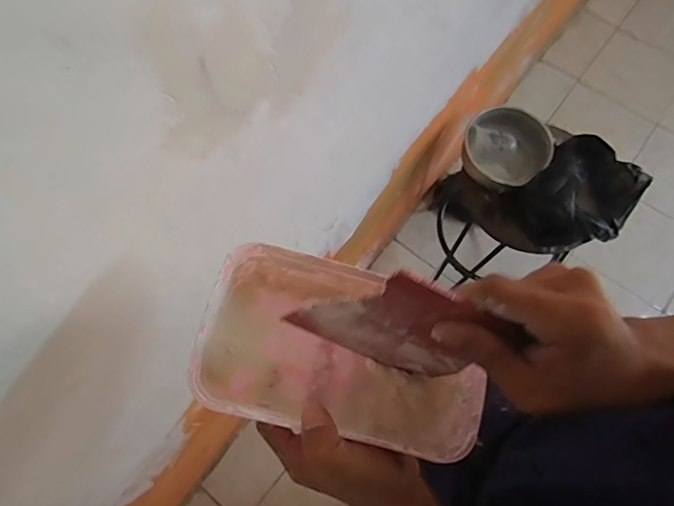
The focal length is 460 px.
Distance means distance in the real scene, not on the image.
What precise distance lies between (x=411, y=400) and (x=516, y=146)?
84.4cm

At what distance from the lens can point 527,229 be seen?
1003 millimetres

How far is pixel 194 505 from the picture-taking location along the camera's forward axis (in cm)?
120.0

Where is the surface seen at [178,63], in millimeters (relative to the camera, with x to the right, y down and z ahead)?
(-93, -111, 270)

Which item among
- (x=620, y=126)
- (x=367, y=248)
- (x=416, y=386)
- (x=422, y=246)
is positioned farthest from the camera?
(x=620, y=126)

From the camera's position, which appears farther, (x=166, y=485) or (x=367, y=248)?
(x=367, y=248)

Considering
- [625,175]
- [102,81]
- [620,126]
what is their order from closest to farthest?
1. [102,81]
2. [625,175]
3. [620,126]

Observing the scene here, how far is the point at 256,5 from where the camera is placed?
0.297m

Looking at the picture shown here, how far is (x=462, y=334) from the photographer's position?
0.257m

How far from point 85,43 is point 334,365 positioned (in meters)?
0.264

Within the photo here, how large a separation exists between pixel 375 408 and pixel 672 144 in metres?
1.923

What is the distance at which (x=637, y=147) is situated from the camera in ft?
5.703

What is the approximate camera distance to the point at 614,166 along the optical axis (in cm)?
93.9

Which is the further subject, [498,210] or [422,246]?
[422,246]

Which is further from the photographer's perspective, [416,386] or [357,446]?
[416,386]

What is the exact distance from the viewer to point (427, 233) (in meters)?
1.515

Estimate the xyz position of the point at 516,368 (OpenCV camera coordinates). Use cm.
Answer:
(9.6, 6.2, 25.0)

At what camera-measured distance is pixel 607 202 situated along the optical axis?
3.054 ft

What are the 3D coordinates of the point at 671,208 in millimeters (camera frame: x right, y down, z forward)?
(1128, -148, 1585)

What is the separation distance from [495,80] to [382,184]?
0.865 metres

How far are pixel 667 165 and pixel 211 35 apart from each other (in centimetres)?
188.3

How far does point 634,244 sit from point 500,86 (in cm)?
69.3

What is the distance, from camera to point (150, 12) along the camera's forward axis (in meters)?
0.243
